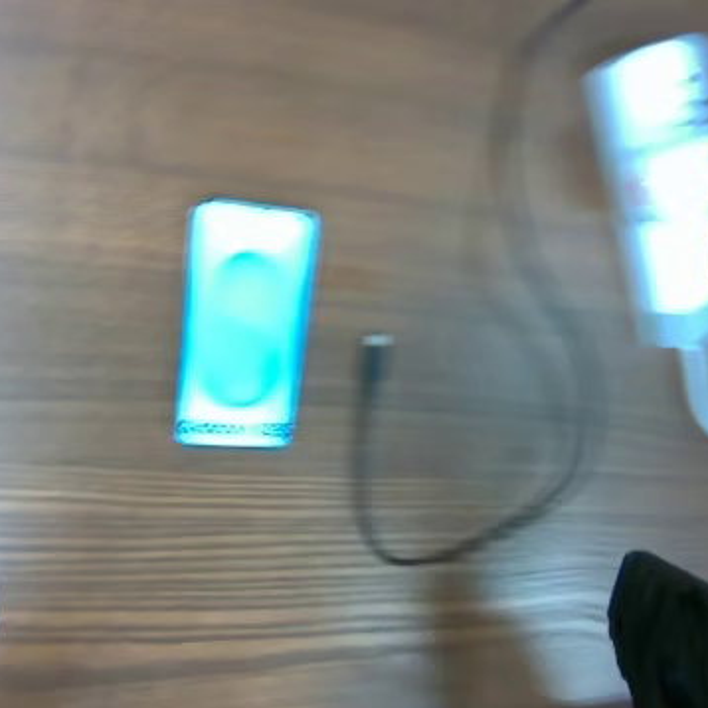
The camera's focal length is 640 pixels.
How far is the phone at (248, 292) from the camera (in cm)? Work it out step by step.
Actual span: about 14.7 cm
Endpoints: (236, 446), (256, 202)
Span in pixels = sqrt((256 - 236)^2 + (446 - 202)^2) = 245 px
Distance = focal length * actual span / span in pixels = 640 * 14.7 / 245 = 38.4 cm
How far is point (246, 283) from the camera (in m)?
0.37
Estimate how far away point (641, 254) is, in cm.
44.8
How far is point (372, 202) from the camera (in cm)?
39.4
